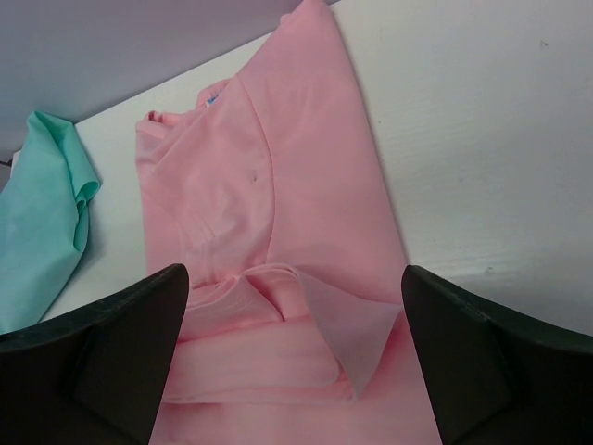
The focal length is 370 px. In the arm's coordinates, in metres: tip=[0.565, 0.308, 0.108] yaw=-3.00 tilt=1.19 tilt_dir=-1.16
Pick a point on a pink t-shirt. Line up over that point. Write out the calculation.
Pink t-shirt: at (278, 185)
Where the gripper would land: (370, 282)
Offset right in the picture ≈ -0.068 m
Offset up in the picture ≈ 0.074 m
Picture right, in the arm's axes = (cos(yaw), sin(yaw)) = (cos(-3.00), sin(-3.00)) = (-0.990, -0.141)
Picture up, in the arm's axes = (-sin(yaw), cos(yaw)) = (0.141, -0.990)
Move = offset right * picture right + offset up * picture up = -0.068 * (-0.990, -0.141) + 0.074 * (0.141, -0.990) = (0.078, -0.064) m
Target = tip + move = (0.565, 0.308) + (0.078, -0.064) = (0.643, 0.244) m
Distance to move = sqrt(0.078^2 + (-0.064)^2) = 0.101 m
Lined up already (within 0.02 m)? 0.101 >= 0.02, so no
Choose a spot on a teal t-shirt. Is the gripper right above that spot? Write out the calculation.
Teal t-shirt: at (42, 222)
Where the gripper would land: (370, 282)
Offset right in the picture ≈ -0.357 m
Offset up in the picture ≈ 0.075 m
Picture right, in the arm's axes = (cos(yaw), sin(yaw)) = (cos(-3.00), sin(-3.00)) = (-0.990, -0.141)
Picture up, in the arm's axes = (-sin(yaw), cos(yaw)) = (0.141, -0.990)
Move = offset right * picture right + offset up * picture up = -0.357 * (-0.990, -0.141) + 0.075 * (0.141, -0.990) = (0.364, -0.024) m
Target = tip + move = (0.565, 0.308) + (0.364, -0.024) = (0.929, 0.284) m
Distance to move = sqrt(0.364^2 + (-0.024)^2) = 0.365 m
Lined up (within 0.02 m)? 0.365 >= 0.02, so no
